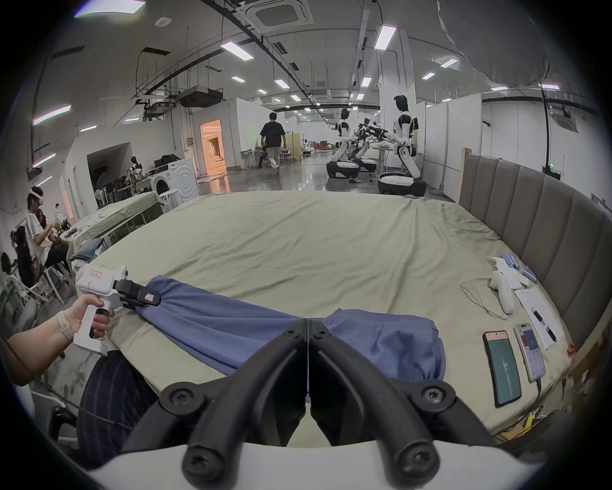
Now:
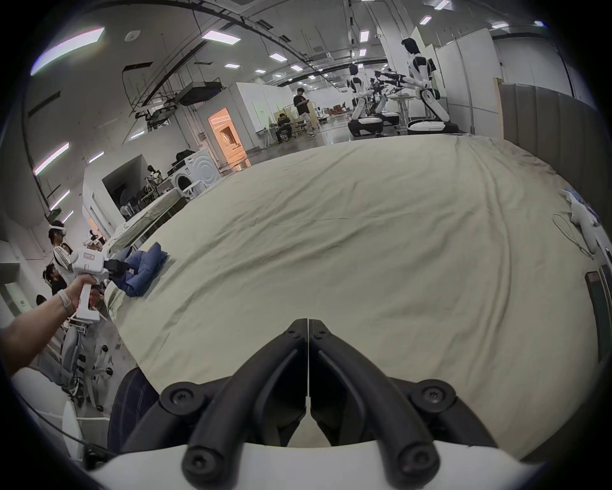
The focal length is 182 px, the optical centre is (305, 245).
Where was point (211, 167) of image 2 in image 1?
[191, 178]
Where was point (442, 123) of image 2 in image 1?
[411, 179]
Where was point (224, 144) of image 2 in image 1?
[208, 154]
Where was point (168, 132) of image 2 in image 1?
[160, 127]
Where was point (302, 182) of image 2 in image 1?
[261, 228]
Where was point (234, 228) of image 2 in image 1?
[202, 256]
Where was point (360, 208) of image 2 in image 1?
[293, 262]
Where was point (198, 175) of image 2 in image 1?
[177, 183]
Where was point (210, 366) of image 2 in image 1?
[175, 350]
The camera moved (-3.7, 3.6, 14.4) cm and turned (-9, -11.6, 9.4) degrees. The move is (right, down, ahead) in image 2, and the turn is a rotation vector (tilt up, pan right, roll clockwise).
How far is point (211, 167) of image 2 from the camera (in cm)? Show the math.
Same point in image 1: (191, 178)
Lens distortion: too large to triangulate
Estimated depth ≈ 258.5 cm
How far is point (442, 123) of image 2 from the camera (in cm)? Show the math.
Same point in image 1: (411, 179)
Lens distortion: too large to triangulate
Estimated depth ≈ 151.5 cm
